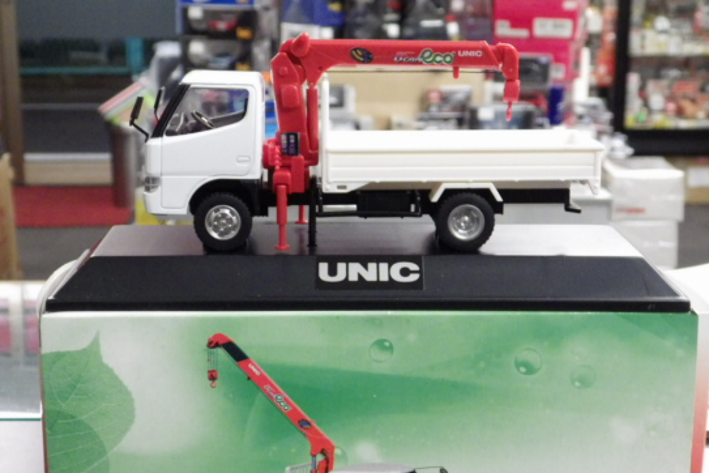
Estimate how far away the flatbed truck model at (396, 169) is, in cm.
48.4
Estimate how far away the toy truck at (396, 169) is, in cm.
48.4
